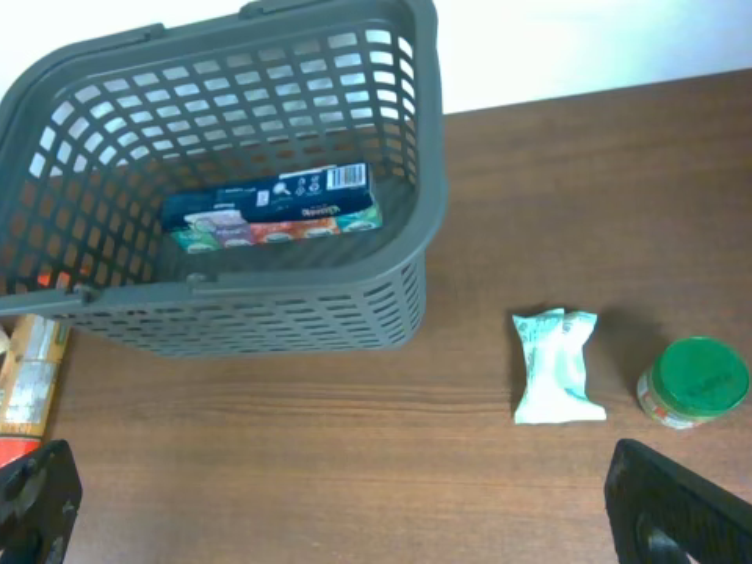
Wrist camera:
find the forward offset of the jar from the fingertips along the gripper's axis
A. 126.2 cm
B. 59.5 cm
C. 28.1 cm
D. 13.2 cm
C.

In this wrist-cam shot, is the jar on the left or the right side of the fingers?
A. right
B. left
A.

